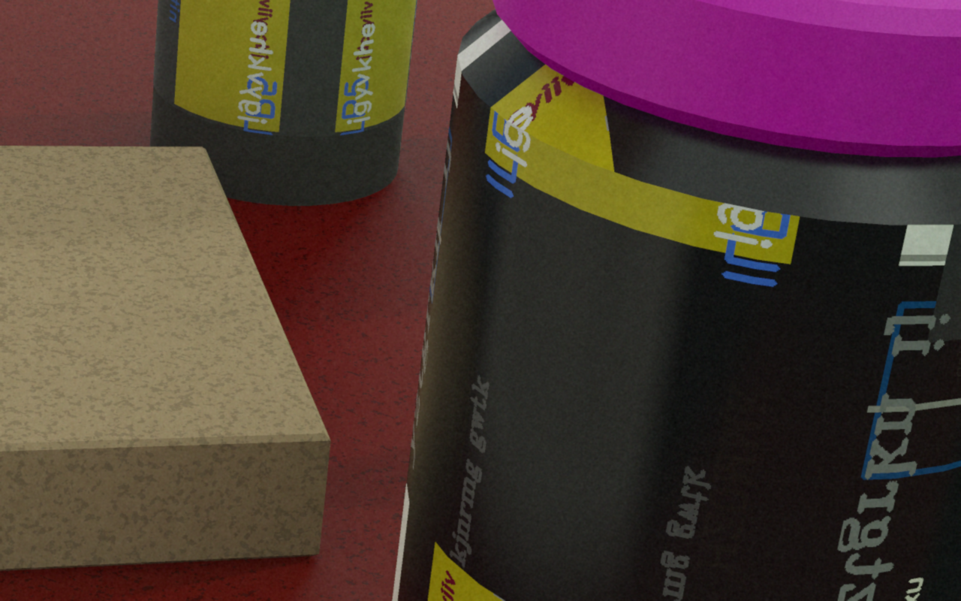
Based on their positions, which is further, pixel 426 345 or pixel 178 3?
pixel 178 3

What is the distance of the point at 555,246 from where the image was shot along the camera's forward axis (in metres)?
0.23

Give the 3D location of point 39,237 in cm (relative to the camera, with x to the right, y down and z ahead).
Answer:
(-7.4, -1.0, 38.0)

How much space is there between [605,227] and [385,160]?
0.25m

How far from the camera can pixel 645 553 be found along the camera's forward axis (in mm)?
234

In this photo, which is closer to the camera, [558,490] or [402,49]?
[558,490]

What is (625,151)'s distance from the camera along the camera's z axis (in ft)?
0.72

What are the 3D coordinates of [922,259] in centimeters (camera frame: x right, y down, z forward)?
(4.3, -0.4, 21.9)

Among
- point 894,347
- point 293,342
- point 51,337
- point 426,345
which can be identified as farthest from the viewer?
point 293,342

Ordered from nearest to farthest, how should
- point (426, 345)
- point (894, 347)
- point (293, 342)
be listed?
1. point (894, 347)
2. point (426, 345)
3. point (293, 342)

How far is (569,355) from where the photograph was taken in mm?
230

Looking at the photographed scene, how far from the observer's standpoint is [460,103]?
0.24 m

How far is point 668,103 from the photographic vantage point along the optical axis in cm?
21.8

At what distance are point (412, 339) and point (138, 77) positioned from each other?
13.4cm

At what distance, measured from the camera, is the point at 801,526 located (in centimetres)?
23.1

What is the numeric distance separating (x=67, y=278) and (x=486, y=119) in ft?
0.49

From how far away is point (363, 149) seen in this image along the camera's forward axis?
0.46 meters

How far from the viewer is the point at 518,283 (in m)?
0.23

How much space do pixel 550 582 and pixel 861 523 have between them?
33 millimetres

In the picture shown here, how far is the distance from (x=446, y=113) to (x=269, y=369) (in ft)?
0.58

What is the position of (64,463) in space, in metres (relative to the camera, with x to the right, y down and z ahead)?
(-0.059, 0.023, 0.321)
